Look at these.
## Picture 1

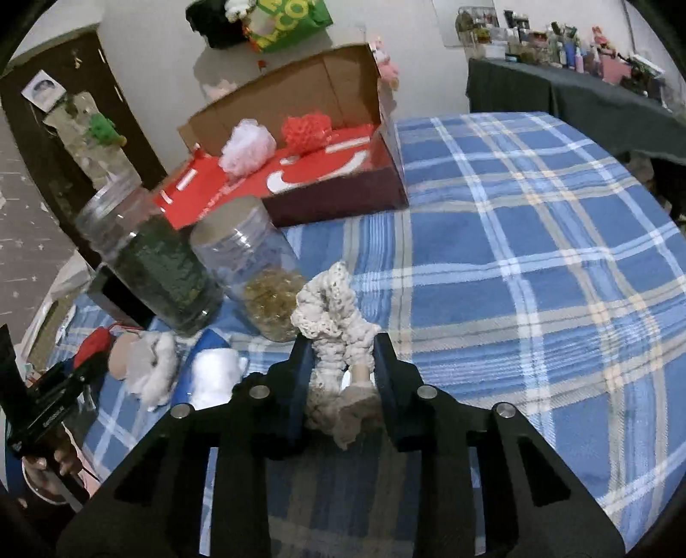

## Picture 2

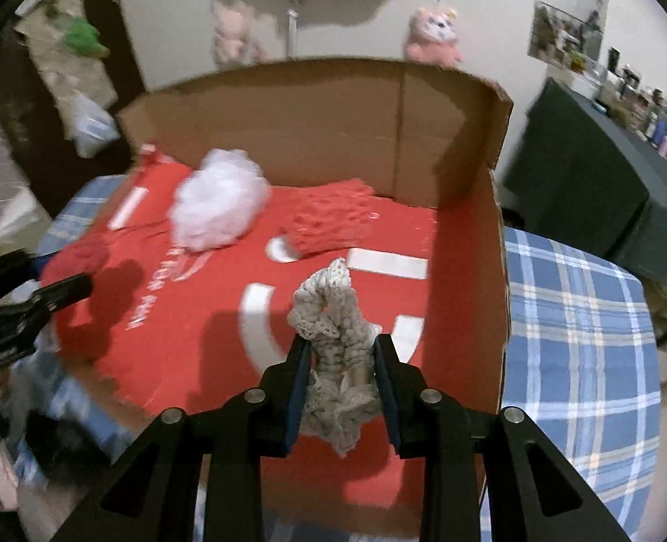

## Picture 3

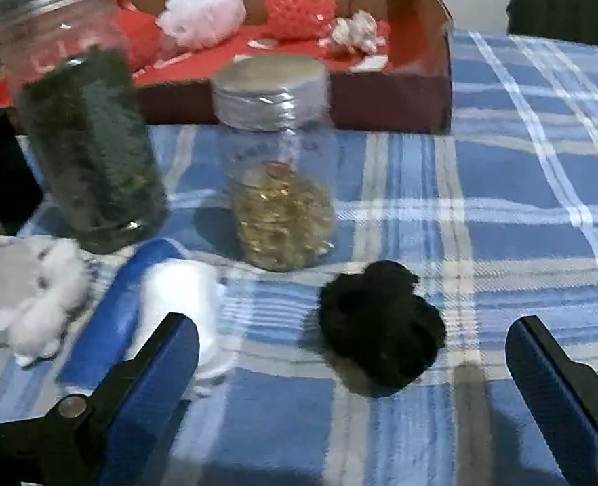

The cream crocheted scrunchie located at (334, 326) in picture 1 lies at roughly 11.2 centimetres from the camera.
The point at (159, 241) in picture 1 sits 14.2 centimetres from the camera.
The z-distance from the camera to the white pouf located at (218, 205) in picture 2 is 20.3 centimetres.
